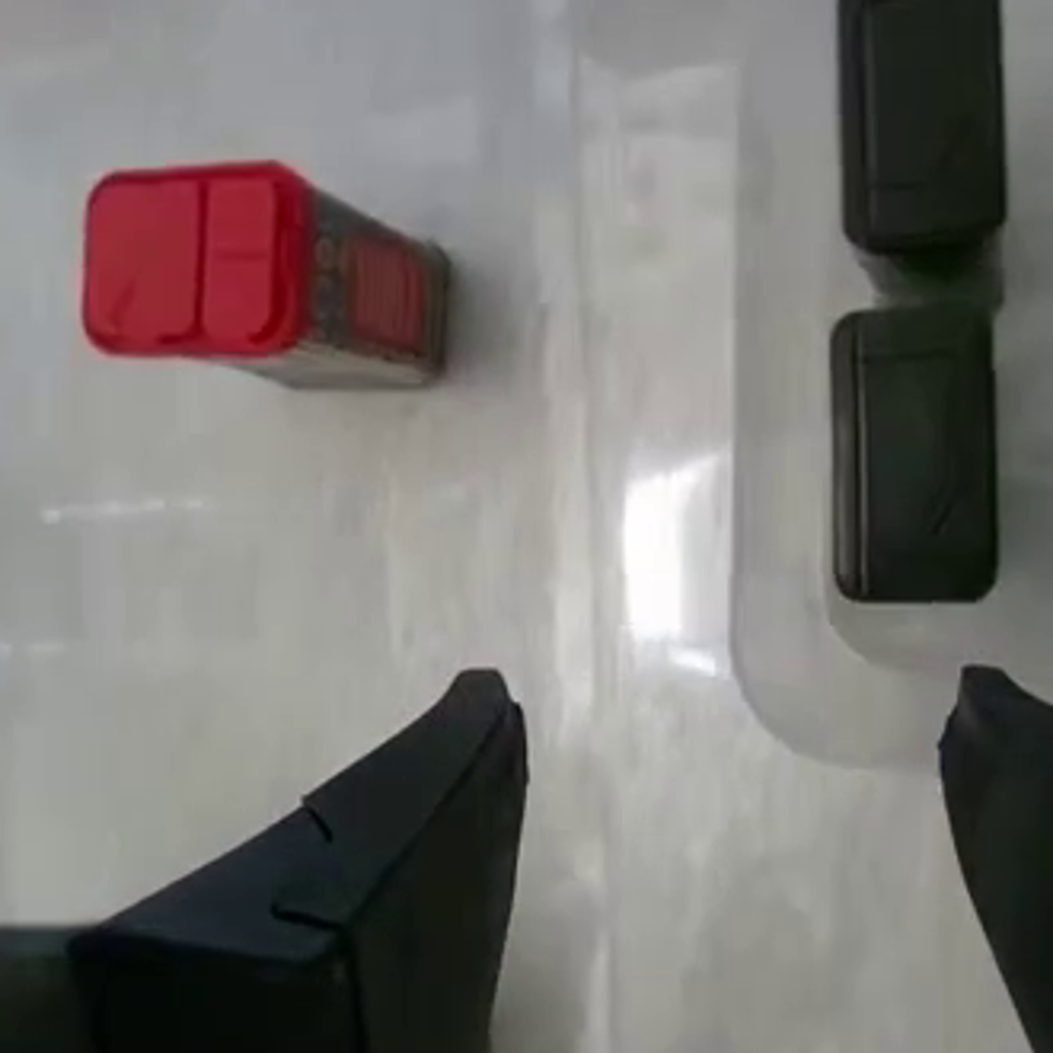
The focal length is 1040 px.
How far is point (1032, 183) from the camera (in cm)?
24.5
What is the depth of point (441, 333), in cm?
29.0
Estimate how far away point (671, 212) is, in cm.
27.2
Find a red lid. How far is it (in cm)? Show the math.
Position in the image: (196, 231)
Opposite edges: (87, 260), (304, 260)
Size in pixels = 304 - 87 = 217 px
True size ≈ 5.0 cm
Distance from the camera = focal length · true size / size in pixels = 1040 · 5.0 / 217 = 24.0 cm
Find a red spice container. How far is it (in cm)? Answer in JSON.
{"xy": [247, 276], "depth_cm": 22.5}
